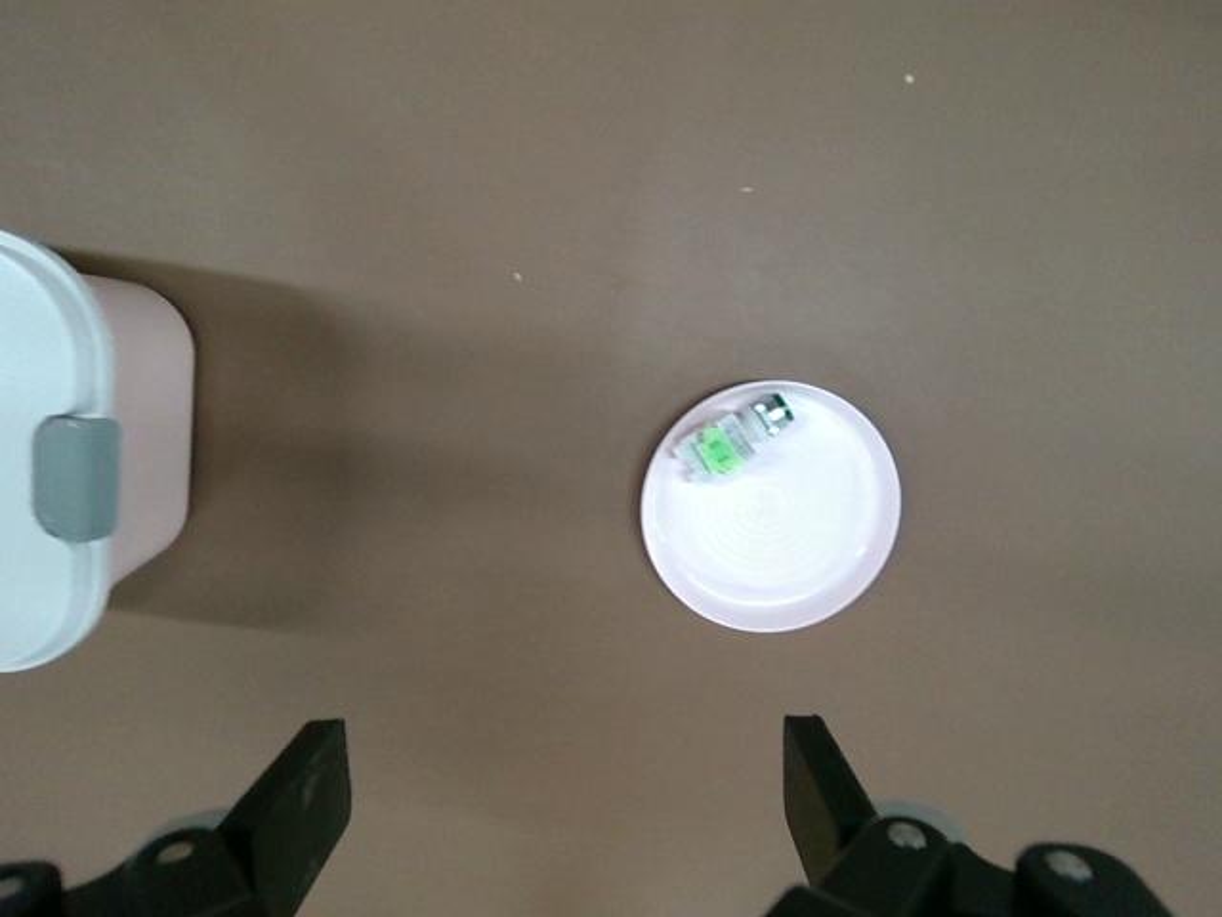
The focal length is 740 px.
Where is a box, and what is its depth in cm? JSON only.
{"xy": [48, 342], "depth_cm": 36.9}
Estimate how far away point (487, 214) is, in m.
0.505
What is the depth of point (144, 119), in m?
0.492
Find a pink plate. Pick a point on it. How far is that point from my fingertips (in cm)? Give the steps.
Where the fingertips would meet: at (566, 730), depth ~ 16.4 cm
Pink plate: at (783, 545), depth ~ 54.7 cm
Forward = object depth - fingertip depth = 54.7 - 16.4 = 38.3 cm
Right of the fingertips ~ 13.5 cm
Down from the fingertips ~ 0.2 cm
Straight-line distance = sqrt(forward**2 + right**2 + down**2) = sqrt(38.3**2 + 13.5**2 + 0.2**2) = 40.6 cm
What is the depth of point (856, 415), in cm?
51.9
